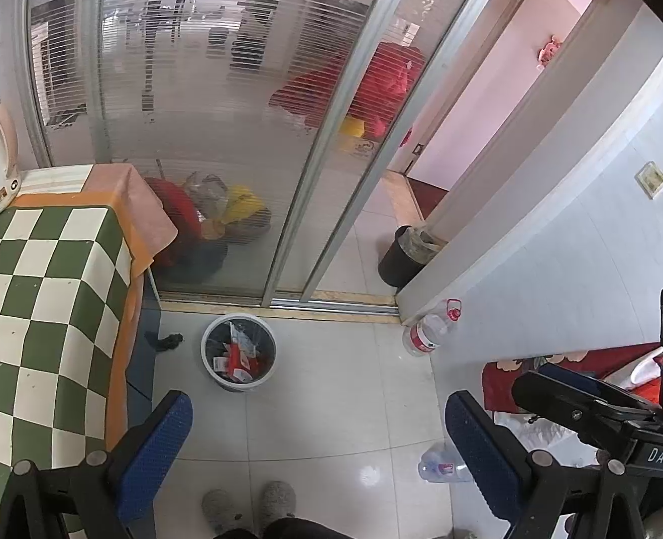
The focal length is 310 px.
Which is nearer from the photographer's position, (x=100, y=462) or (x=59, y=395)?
(x=100, y=462)

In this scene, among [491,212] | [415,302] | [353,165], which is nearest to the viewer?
[353,165]

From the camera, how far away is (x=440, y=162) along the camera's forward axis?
7.322 ft

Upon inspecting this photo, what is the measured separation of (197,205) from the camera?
80.1 centimetres

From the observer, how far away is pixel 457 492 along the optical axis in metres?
1.045

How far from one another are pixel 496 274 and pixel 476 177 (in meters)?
0.454

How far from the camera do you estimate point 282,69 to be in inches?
20.52

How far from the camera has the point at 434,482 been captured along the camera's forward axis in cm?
108.2

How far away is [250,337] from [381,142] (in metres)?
0.748

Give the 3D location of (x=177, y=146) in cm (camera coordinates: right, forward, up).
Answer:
(-36.0, 63.1, 30.4)

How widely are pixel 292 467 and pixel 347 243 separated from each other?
3.777 feet

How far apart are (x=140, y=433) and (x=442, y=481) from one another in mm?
1418

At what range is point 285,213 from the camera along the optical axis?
881 millimetres

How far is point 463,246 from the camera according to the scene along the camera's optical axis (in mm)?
1154

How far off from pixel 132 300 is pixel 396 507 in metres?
1.220

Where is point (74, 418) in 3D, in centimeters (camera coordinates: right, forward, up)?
(-36.3, 28.3, -19.7)

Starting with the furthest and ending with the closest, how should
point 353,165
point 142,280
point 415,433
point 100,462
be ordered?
point 415,433 > point 353,165 > point 142,280 > point 100,462

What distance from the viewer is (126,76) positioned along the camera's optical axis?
1.467ft

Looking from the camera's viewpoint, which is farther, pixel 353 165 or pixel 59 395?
pixel 353 165

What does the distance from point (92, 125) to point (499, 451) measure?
33.42 inches

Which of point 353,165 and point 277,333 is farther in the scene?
point 277,333

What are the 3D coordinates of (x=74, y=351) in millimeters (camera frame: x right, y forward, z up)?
(-367, 317, -105)

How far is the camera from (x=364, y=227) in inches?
71.47
